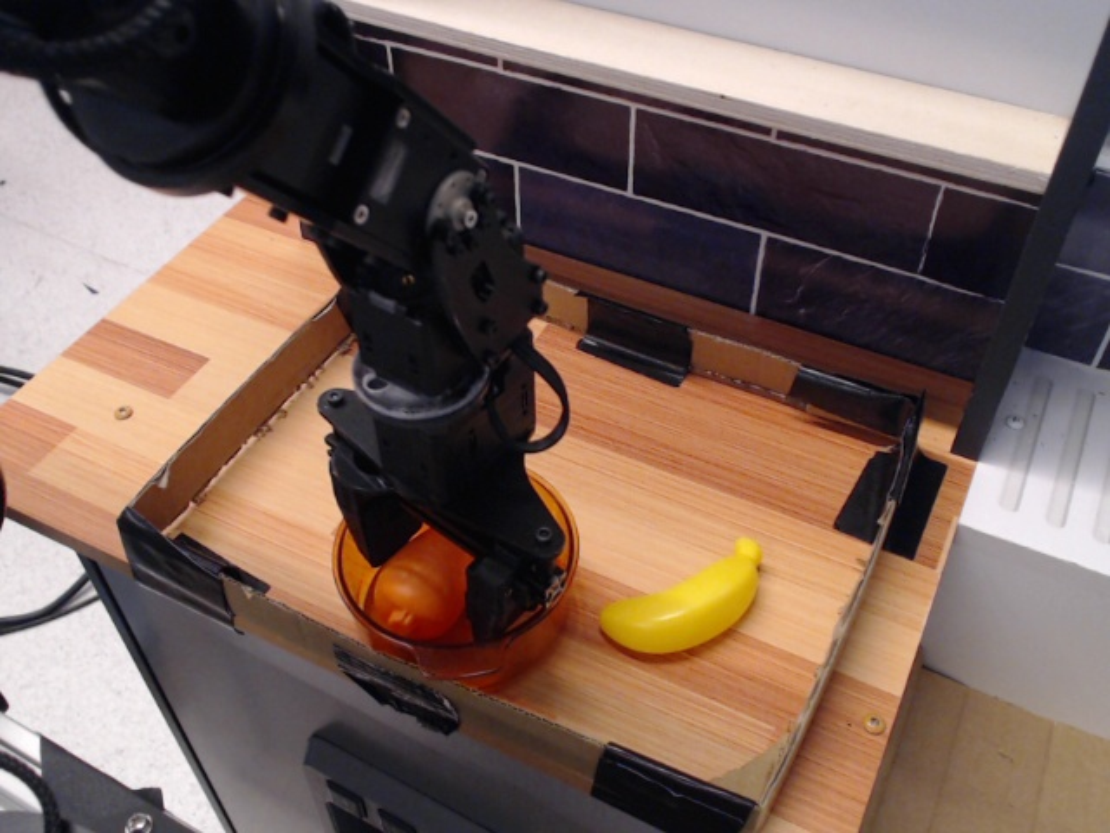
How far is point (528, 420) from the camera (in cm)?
34.0
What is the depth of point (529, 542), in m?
0.32
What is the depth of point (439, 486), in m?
0.32
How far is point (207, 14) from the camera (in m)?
0.17
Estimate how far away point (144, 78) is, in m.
0.17
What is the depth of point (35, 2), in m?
0.15
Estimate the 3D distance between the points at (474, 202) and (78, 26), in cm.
10.9
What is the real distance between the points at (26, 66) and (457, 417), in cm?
15.3
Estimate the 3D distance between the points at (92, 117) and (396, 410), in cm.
12.4
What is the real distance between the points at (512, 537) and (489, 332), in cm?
6.9
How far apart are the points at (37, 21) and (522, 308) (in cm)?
15.9
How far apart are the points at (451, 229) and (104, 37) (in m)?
0.10
